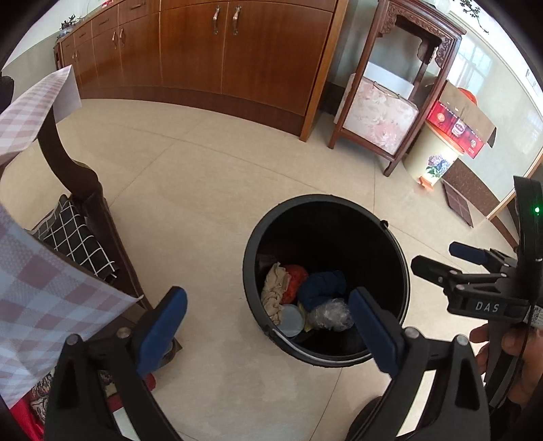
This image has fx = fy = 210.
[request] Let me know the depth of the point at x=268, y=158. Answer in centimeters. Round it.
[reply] 71
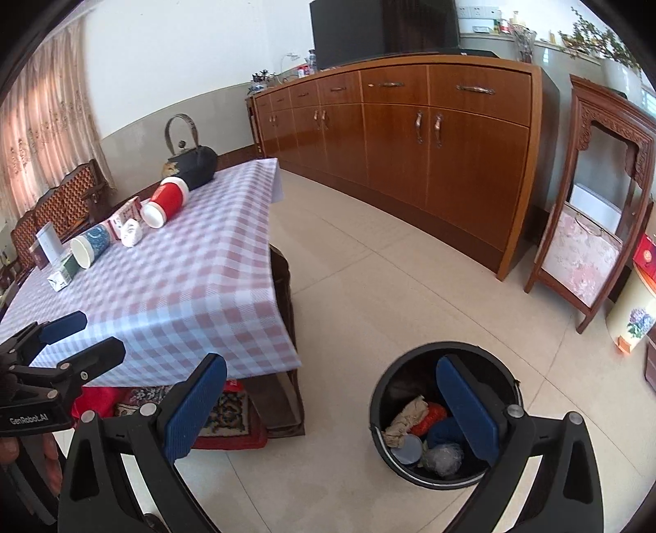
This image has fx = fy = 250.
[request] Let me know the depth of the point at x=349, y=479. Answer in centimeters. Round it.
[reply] 42
